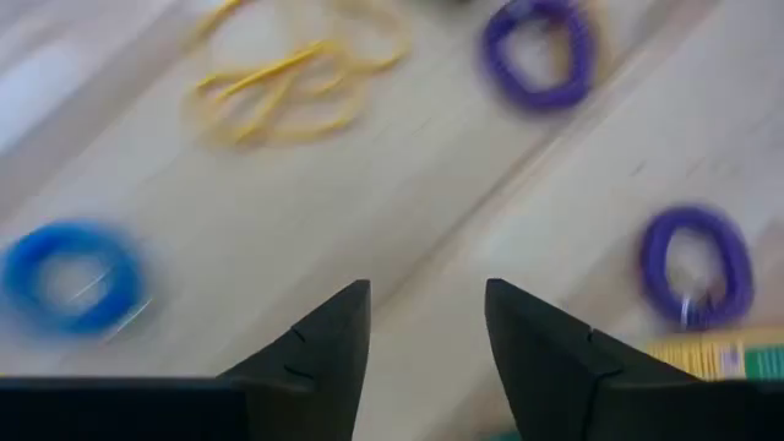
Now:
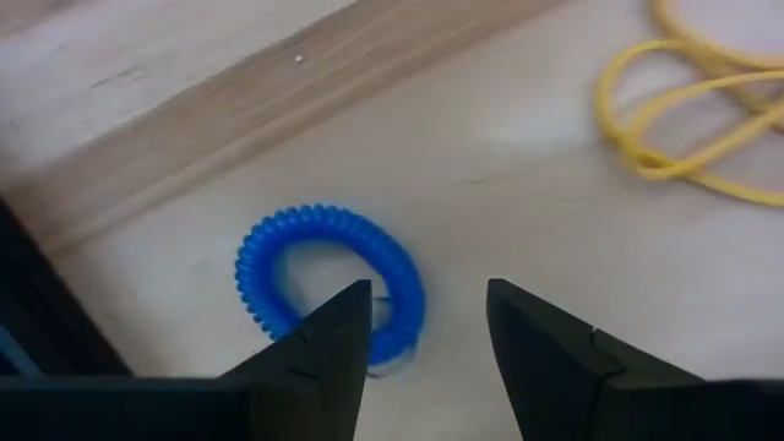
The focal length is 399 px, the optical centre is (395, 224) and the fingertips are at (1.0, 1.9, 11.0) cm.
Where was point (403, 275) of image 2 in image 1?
[116, 257]
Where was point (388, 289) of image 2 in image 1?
[109, 269]
